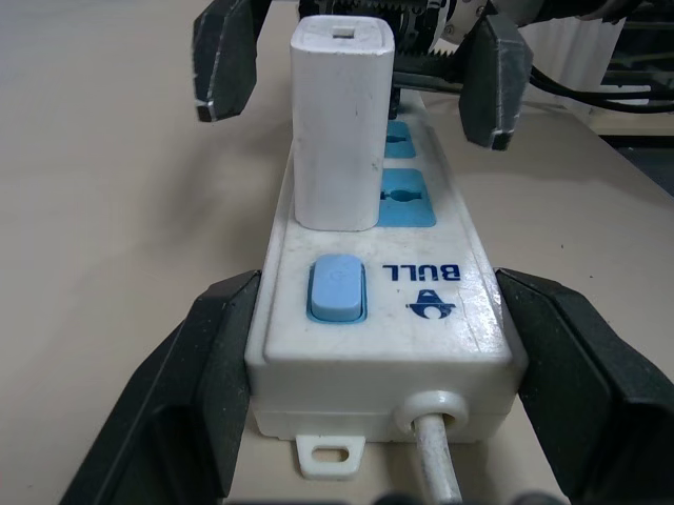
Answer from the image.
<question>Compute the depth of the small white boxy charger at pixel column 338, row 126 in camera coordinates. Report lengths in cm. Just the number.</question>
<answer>9</answer>
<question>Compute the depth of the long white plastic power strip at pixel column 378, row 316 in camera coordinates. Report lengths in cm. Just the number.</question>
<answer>9</answer>
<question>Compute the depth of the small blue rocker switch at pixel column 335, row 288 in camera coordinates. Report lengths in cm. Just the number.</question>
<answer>9</answer>
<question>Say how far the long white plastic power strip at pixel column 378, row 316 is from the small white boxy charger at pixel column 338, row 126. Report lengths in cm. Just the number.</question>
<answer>4</answer>
